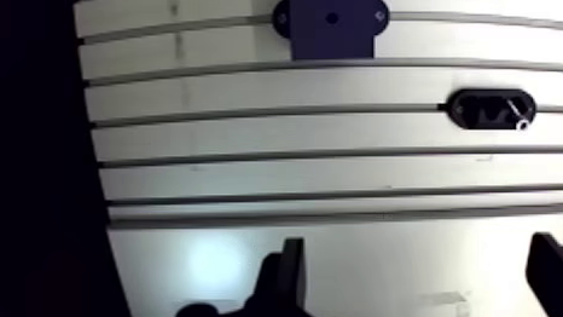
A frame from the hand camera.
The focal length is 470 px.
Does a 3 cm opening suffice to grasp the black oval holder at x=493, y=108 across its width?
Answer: no
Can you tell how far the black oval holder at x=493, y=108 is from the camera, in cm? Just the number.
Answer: 47.9
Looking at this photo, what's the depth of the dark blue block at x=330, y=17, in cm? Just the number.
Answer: 38.8
